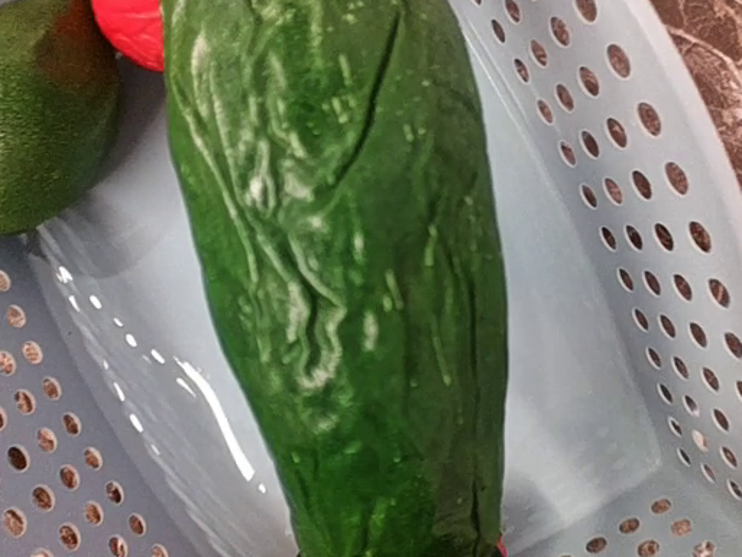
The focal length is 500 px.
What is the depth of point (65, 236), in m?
0.161
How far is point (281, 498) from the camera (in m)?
0.176
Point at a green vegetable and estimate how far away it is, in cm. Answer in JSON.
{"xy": [327, 117], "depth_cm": 4.7}
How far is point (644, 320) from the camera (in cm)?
14.9
